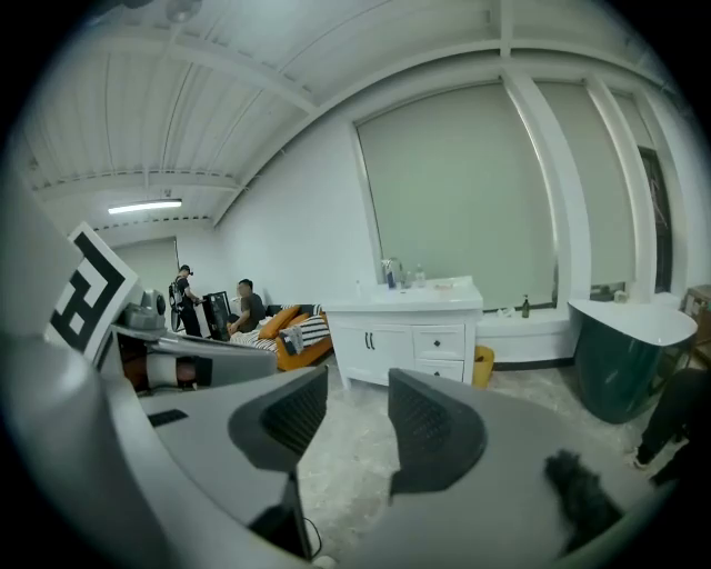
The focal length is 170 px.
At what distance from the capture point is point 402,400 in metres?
0.094

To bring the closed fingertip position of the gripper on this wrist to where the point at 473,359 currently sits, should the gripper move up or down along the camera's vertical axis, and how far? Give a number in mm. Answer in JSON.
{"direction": "down", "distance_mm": 355}

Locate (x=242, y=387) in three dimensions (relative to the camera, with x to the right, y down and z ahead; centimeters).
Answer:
(-5.6, 5.0, 6.5)

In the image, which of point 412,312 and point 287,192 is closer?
point 412,312

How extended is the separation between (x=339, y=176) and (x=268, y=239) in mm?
1460

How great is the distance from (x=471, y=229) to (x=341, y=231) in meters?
1.172

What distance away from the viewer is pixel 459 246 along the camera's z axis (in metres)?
1.251

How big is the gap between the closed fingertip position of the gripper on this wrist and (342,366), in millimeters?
1320

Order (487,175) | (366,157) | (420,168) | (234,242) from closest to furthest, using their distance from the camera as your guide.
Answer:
(487,175) → (420,168) → (366,157) → (234,242)

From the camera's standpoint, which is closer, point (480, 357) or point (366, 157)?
point (480, 357)

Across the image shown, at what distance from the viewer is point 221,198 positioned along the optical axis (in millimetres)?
2743

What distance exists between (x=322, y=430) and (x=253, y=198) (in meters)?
3.244

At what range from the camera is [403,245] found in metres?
1.486

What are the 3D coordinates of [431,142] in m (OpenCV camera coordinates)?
(0.671, -1.285, 1.153)

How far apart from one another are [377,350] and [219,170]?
3426 millimetres

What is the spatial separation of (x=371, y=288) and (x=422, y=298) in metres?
0.590

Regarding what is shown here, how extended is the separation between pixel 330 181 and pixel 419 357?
1.767m

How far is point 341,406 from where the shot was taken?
3.766 ft

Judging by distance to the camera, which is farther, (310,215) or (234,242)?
(234,242)

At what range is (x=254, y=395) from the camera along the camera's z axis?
6.1cm

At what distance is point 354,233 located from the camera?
1.530 m

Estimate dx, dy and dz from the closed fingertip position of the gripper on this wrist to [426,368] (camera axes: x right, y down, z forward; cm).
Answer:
(43.4, 45.6, 81.9)

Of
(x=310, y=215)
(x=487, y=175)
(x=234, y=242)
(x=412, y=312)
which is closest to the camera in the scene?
(x=412, y=312)

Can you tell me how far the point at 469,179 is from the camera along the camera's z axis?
42.94 inches

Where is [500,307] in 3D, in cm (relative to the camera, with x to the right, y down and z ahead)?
(122.6, 18.3, 116.2)

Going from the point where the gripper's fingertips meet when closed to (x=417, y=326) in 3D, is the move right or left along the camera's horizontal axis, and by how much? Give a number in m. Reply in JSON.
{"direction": "right", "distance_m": 0.349}

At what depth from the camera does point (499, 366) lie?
42.09 inches
